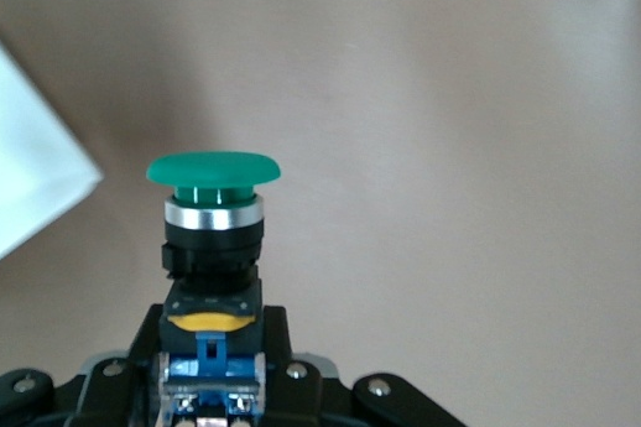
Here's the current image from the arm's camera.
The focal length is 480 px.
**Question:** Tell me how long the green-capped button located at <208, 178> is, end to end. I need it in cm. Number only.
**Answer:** 3.6

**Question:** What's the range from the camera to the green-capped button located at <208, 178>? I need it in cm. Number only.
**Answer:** 13.4

